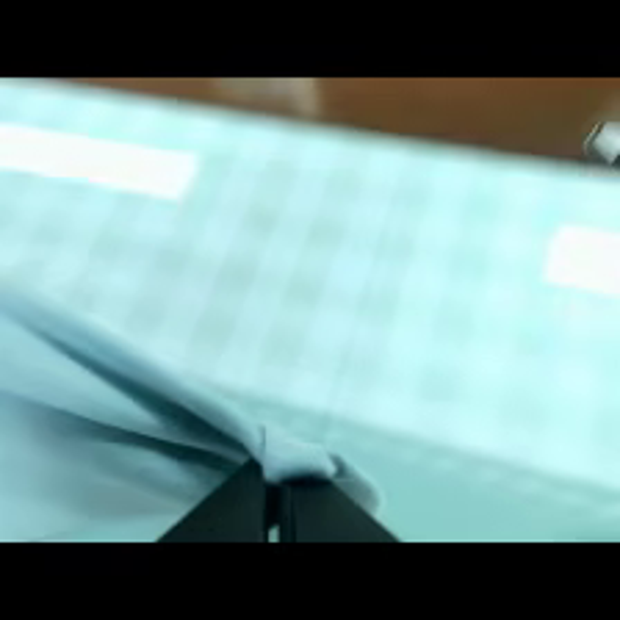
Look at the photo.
Camera distance of the surface at (546, 441) in centimetres? Answer: The image puts the surface at (546, 441) at a depth of 58.5 cm.
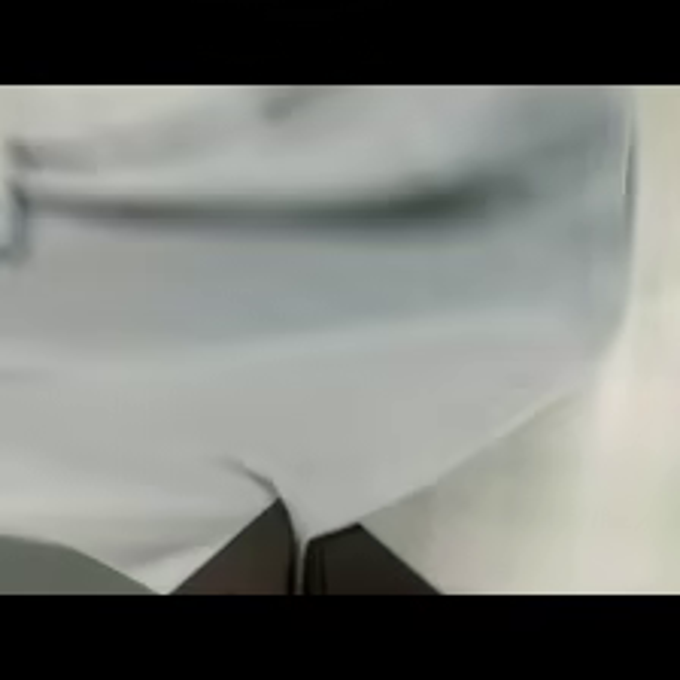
Camera distance of the surface at (393, 566) in centimetres? Answer: The image puts the surface at (393, 566) at a depth of 14.6 cm.
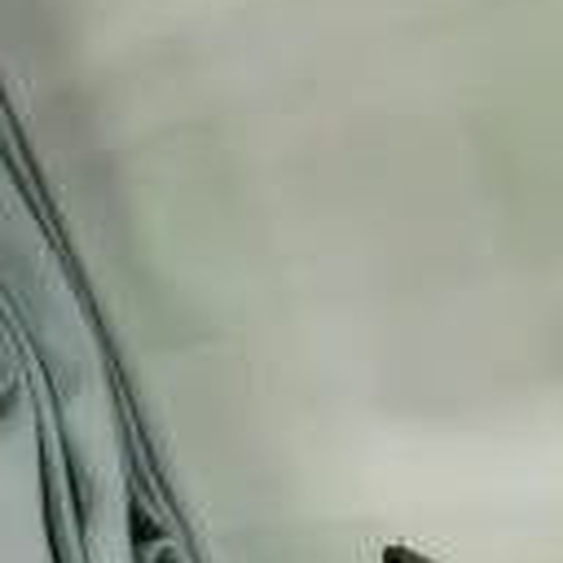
Camera distance of the surface at (169, 538) in centimetres? Answer: The image puts the surface at (169, 538) at a depth of 23.1 cm.
